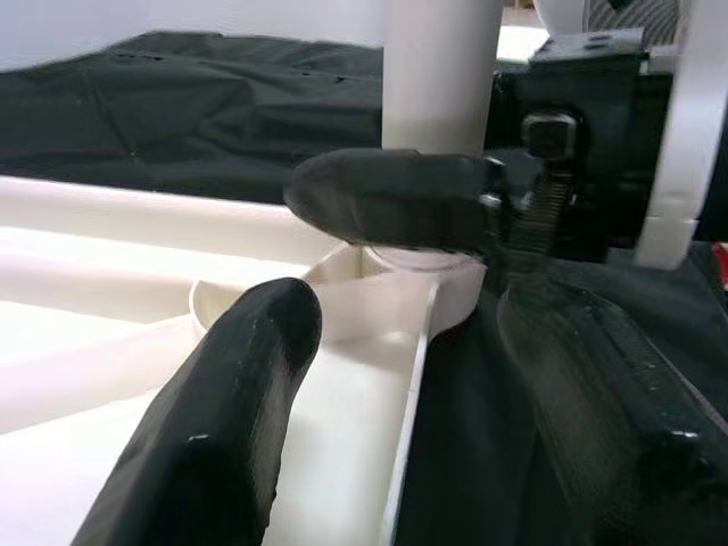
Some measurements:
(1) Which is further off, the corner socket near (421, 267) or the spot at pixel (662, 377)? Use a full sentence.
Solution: Of the corner socket near (421, 267) and the spot at pixel (662, 377), the one farther from the camera is the corner socket near (421, 267).
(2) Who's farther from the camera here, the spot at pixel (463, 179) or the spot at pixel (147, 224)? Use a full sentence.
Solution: As for the spot at pixel (463, 179) and the spot at pixel (147, 224), the farther away is the spot at pixel (147, 224).
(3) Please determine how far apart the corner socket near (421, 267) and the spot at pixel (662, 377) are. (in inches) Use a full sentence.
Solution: Measured point to point, the corner socket near (421, 267) and the spot at pixel (662, 377) are 4.6 inches apart.
